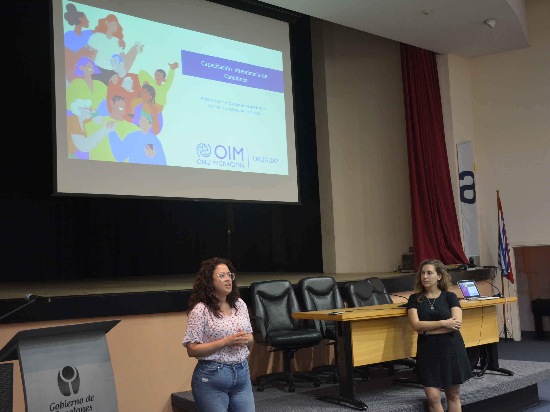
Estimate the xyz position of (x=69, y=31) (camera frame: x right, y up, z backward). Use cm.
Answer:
(-184, 157, -483)

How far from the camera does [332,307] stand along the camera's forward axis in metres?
5.04

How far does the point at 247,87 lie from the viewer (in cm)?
593

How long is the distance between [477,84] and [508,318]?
3539mm

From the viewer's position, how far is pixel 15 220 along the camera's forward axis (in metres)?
6.84

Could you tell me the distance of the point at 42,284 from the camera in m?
5.89

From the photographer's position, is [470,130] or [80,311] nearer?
[80,311]

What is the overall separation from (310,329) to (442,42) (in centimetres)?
500

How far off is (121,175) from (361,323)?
2.54 m

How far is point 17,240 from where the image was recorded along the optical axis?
6853 mm

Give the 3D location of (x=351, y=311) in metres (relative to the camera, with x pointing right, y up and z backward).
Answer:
(0.57, -0.79, -4.05)

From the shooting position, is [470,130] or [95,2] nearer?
[95,2]

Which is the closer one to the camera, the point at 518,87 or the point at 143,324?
the point at 143,324

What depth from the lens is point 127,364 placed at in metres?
3.97

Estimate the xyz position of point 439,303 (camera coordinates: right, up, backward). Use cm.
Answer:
(111, -66, -366)

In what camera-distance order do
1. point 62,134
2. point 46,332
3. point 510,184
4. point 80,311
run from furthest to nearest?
point 510,184, point 62,134, point 80,311, point 46,332

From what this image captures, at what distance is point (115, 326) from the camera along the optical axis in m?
3.89

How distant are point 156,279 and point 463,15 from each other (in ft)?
16.7

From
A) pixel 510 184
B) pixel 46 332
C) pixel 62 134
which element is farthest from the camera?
pixel 510 184

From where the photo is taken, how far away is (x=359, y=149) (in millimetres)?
8306

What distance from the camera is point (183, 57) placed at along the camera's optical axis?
549 cm

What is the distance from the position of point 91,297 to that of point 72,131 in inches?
63.3

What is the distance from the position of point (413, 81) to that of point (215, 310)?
6.32 meters
